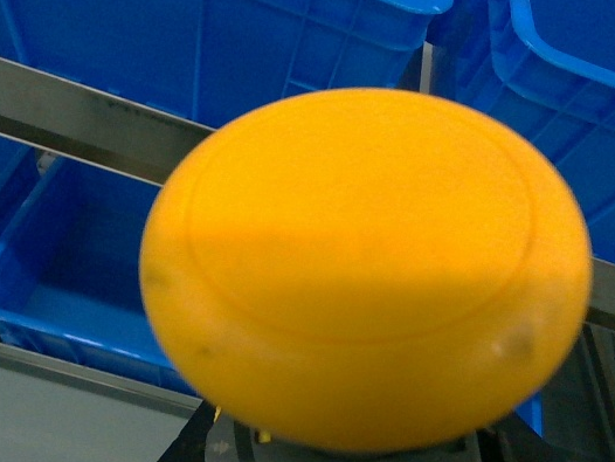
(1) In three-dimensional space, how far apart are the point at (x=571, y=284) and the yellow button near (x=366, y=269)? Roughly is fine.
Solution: approximately 3 cm
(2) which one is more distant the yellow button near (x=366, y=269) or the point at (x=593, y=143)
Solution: the point at (x=593, y=143)
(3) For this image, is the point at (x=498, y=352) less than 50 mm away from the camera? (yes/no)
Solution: no
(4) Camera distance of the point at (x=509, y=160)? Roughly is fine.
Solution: approximately 8 cm
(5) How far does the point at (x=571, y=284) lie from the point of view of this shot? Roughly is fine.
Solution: approximately 6 cm
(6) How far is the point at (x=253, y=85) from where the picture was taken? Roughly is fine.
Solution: approximately 33 cm
